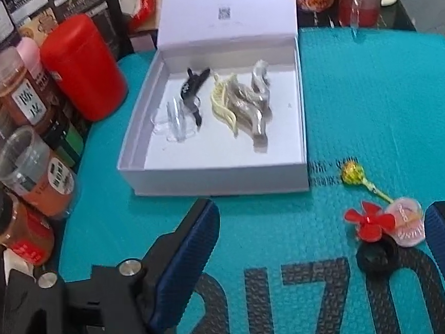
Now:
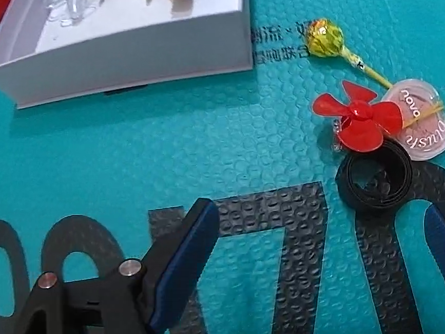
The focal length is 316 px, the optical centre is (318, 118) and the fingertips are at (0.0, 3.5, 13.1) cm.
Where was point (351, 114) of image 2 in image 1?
[366, 220]
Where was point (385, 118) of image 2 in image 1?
[385, 223]
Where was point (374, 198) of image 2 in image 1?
[378, 266]
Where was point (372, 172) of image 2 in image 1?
[376, 252]
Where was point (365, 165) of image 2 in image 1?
[373, 248]
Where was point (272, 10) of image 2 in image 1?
[320, 149]
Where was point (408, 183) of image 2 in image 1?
[398, 259]
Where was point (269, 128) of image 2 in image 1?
[319, 226]
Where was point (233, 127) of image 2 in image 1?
[297, 224]
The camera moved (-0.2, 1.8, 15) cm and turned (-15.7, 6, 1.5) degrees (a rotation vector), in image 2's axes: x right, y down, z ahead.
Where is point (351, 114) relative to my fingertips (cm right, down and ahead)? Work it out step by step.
In image 1: (366, 220)
Lens distortion: too large to triangulate
Estimated depth ≈ 17.7 cm
Right of the camera = (x − centre x) × depth ÷ focal length = (351 − 318) × 17.7 ÷ 316 = 1.8 cm
Down from the camera = (y − centre y) × depth ÷ focal length = (114 − 118) × 17.7 ÷ 316 = -0.2 cm
Offset = (right, down, depth) − fingertips = (1.8, -0.2, 17.7) − (0.0, 3.5, 13.1) = (1.8, -3.7, 4.6) cm
If I closed now, would that point be between the fingertips? no
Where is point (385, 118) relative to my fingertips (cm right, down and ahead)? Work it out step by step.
In image 1: (385, 223)
Lens distortion: too large to triangulate
Estimated depth ≈ 18.1 cm
Right of the camera = (x − centre x) × depth ÷ focal length = (385 − 318) × 18.1 ÷ 316 = 3.8 cm
Down from the camera = (y − centre y) × depth ÷ focal length = (118 − 118) × 18.1 ÷ 316 = 0.0 cm
Offset = (right, down, depth) − fingertips = (3.8, 0.0, 18.1) − (0.0, 3.5, 13.1) = (3.8, -3.5, 5.0) cm
If I closed now, would that point be between the fingertips? no
